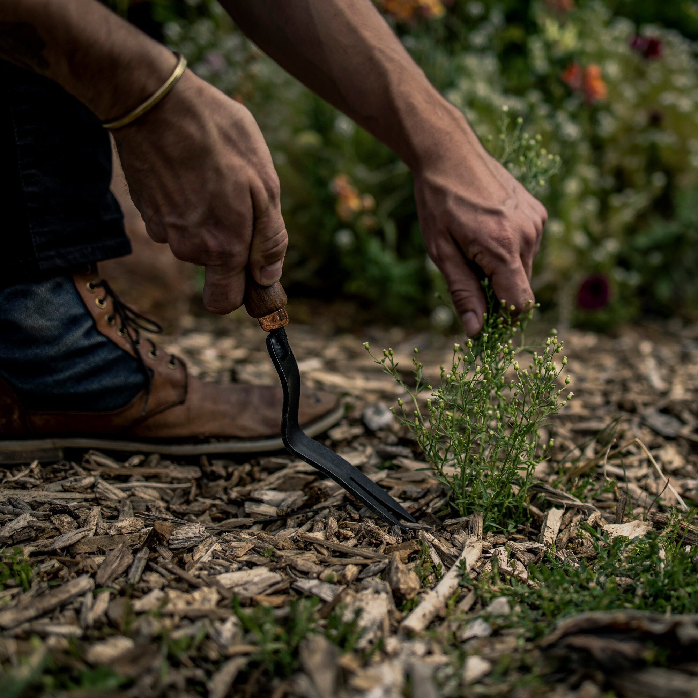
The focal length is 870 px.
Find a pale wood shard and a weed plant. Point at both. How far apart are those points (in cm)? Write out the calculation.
Pale wood shard: at (442, 588), depth ≈ 63.3 cm
Weed plant: at (485, 414), depth ≈ 68.6 cm
Offset across the image ≈ 12.9 cm
Depth offset = 68.6 − 63.3 = 5.3 cm
Total distance = √(offset across the image² + depth offset²) = √(12.9² + 5.3²) = 13.9 cm
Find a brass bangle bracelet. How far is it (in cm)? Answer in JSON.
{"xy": [151, 98], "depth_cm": 58.7}
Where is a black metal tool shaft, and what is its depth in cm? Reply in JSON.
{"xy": [291, 387], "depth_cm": 72.3}
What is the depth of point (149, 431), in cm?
83.1
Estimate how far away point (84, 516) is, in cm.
71.3
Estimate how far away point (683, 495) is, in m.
0.786
